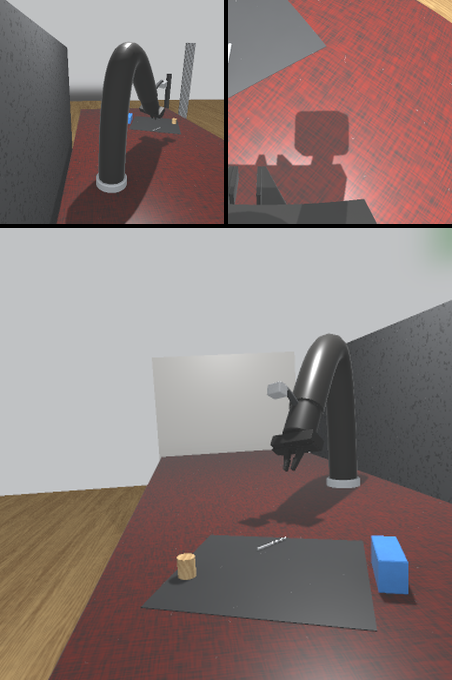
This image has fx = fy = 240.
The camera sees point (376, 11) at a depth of 32.2 centimetres.
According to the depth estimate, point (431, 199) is 24.9 centimetres from the camera.
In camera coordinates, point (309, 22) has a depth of 30.0 centimetres.
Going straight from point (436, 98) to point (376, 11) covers 14.4 centimetres.
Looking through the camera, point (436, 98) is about 28.9 centimetres away.
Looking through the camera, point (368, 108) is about 27.1 centimetres away.
